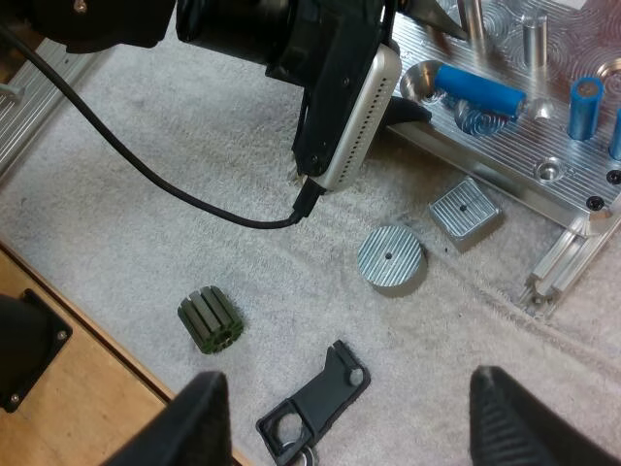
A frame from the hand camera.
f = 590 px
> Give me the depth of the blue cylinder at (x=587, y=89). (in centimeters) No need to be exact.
36 cm
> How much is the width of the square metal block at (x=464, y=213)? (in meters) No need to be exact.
0.04 m
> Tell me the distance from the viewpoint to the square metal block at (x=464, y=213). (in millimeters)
441 mm
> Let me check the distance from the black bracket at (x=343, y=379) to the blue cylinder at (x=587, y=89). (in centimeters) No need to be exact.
26 cm
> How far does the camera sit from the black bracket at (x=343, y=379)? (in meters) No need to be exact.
0.44 m
